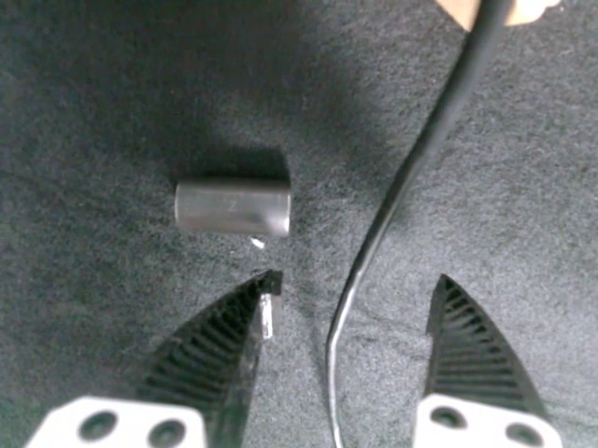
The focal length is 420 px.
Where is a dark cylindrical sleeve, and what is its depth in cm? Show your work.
Pixel: (232, 208)
Opposite edges: (175, 201), (290, 209)
Size in pixels = √((290 − 175)² + (209 − 201)²) = 115 px
True size ≈ 4.2 cm
Depth = focal length × true size / size in pixels = 420 × 4.2 / 115 = 15.3 cm
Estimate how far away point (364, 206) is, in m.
0.16
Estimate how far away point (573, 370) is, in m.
0.19
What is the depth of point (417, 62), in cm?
14.6
